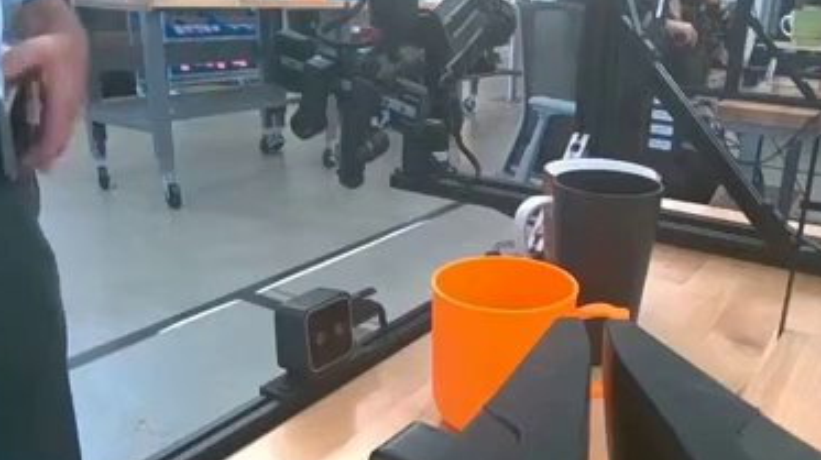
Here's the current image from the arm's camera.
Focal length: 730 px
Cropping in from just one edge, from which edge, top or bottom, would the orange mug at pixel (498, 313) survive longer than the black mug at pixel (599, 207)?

Top.

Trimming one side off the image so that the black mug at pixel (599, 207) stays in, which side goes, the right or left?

Left.

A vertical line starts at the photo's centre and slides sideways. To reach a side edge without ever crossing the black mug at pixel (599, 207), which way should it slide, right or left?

Left.

